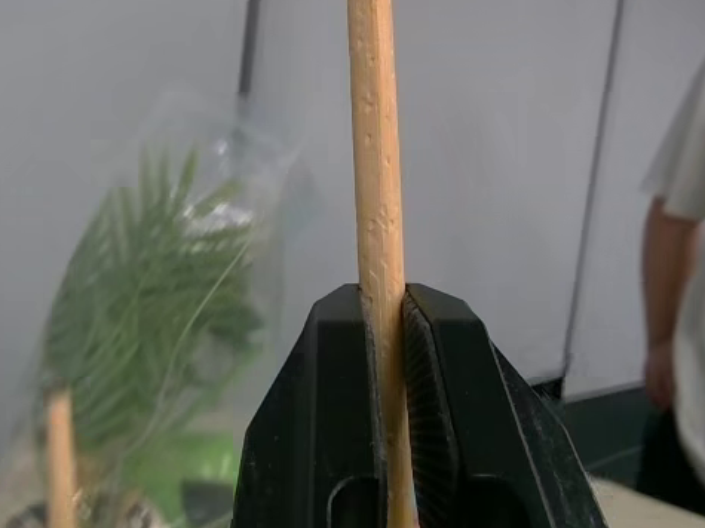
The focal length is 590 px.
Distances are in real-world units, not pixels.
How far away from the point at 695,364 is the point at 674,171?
10.92 inches

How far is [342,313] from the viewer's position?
0.078 metres

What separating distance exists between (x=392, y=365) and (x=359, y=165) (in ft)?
0.105

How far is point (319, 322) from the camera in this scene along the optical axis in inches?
2.98

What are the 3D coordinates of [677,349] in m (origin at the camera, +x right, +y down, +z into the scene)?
(0.462, 0.122, 0.846)

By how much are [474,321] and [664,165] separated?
0.929 metres

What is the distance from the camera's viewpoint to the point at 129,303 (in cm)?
30.5

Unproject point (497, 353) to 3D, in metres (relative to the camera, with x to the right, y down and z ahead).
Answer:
(0.018, 0.011, 0.075)

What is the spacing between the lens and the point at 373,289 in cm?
9.2

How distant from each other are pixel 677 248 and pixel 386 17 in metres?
0.914

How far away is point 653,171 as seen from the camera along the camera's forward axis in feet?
2.938

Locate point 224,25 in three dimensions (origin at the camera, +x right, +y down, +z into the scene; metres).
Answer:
(-0.192, -0.359, 0.867)

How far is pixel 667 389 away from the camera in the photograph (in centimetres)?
85.9

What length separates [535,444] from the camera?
64 mm

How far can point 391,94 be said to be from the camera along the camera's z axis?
9.5 centimetres

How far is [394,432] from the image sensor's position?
0.087 meters
